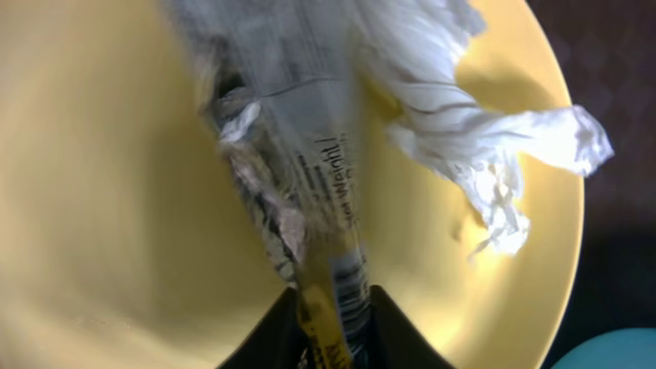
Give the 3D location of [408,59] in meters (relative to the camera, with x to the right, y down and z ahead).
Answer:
(0.021, -0.034, 0.089)

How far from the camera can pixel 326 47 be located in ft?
0.292

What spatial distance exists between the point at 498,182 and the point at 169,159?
3.88 inches

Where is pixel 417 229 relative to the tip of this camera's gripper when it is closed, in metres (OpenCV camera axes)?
(0.030, -0.019, 0.017)

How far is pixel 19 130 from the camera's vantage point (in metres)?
0.086

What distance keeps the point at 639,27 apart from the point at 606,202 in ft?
0.223

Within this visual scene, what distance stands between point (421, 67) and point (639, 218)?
0.116 metres

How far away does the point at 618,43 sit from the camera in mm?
125

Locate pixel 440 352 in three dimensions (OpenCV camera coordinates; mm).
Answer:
(37, 57, 113)

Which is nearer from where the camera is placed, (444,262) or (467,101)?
(467,101)

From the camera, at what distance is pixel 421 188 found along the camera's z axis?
0.363 ft

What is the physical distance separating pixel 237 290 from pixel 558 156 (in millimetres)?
101

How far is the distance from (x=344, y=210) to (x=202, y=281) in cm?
5.4

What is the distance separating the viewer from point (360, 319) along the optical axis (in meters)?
0.080

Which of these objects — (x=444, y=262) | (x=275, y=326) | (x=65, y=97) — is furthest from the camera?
(x=444, y=262)

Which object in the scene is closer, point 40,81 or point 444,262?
point 40,81

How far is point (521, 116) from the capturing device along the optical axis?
0.087 m

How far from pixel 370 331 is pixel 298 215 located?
3.3 cm

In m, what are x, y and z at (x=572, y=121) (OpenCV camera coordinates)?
(0.062, -0.016, 0.084)

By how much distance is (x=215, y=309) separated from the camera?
0.105 meters

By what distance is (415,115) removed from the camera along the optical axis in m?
0.094

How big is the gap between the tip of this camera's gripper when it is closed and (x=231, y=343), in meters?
0.036

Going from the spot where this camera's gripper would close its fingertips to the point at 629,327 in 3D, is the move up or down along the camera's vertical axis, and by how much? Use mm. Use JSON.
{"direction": "down", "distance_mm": 24}

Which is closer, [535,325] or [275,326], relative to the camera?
[275,326]

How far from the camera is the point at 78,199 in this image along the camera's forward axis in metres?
0.093

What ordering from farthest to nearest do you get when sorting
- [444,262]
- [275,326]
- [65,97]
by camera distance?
[444,262]
[65,97]
[275,326]

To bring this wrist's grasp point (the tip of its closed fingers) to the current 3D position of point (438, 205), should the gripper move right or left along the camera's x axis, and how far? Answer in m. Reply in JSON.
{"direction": "right", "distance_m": 0.037}
